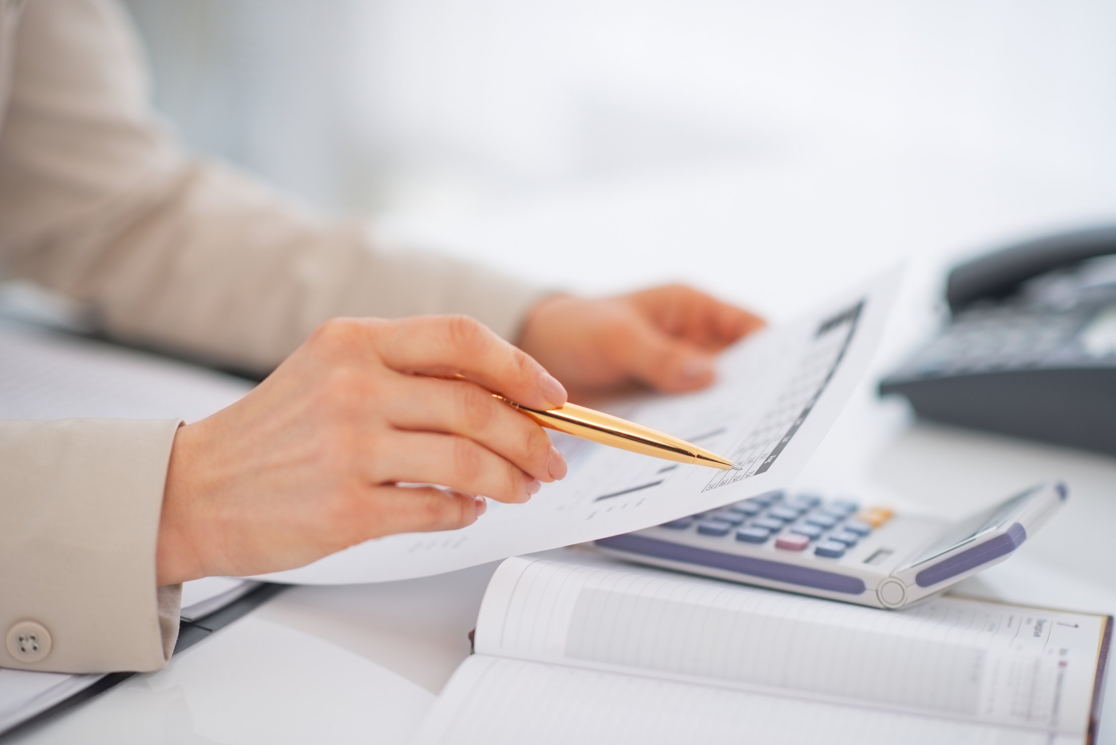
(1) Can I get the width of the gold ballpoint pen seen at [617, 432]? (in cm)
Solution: 0.9
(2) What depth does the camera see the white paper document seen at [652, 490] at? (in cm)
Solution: 43.5
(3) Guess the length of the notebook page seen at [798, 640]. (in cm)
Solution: 19.5
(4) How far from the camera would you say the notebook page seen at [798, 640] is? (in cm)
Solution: 39.2
